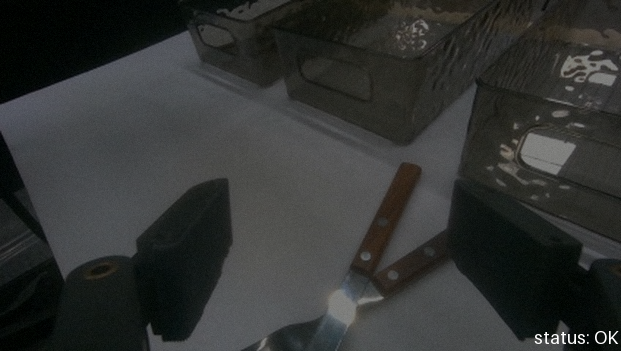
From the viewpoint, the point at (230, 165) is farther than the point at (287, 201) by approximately 3.9 cm.
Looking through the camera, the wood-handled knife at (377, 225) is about 20.2 cm away.
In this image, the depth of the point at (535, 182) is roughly 19.3 cm.
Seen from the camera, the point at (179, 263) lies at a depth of 6.5 cm.
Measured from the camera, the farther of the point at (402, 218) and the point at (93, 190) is the point at (93, 190).
